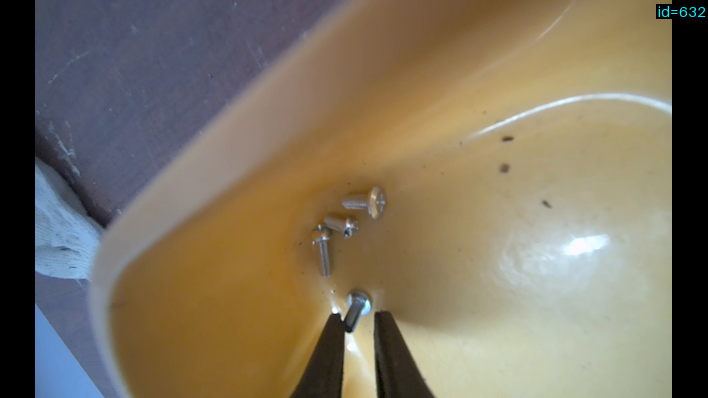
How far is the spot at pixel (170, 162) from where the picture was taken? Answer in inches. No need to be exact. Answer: 5 inches
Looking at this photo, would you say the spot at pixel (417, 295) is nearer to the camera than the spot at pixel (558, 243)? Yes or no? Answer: No
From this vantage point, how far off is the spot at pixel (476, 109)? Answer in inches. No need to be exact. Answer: 3 inches
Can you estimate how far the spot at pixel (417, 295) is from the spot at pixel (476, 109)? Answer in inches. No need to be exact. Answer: 3 inches
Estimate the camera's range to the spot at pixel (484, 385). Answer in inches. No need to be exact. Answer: 4 inches
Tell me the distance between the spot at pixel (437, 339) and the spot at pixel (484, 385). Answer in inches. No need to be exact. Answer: 1 inch
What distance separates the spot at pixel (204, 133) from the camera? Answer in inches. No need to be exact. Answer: 4 inches
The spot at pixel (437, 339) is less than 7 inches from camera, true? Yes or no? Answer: Yes
